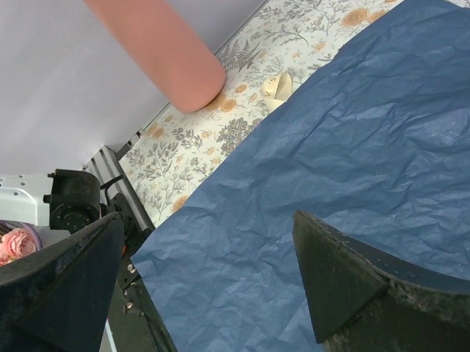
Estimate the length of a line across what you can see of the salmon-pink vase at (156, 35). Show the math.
Actual size ≈ 10.7 cm
Endpoints: (131, 57), (180, 16)
Apparent size = √((180 - 131)² + (57 - 16)²) = 64 px
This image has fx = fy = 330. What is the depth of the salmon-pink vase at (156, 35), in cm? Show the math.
Depth = focal length · actual size / apparent size = 330 · 10.7 / 64 = 55.2 cm
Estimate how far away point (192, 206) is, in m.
0.48
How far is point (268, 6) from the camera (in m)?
0.69
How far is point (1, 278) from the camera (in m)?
0.08
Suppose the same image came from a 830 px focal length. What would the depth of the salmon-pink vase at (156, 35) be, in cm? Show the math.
Depth = focal length · actual size / apparent size = 830 · 10.7 / 64 = 138.8 cm
